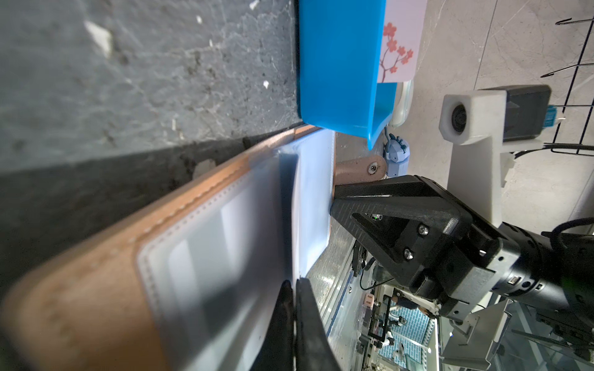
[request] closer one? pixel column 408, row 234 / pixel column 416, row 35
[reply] Pixel column 416, row 35
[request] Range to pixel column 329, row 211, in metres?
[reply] Roughly 0.165 m
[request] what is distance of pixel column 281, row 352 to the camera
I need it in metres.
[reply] Roughly 0.061 m
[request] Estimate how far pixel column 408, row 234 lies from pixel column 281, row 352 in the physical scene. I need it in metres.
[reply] Roughly 0.130 m
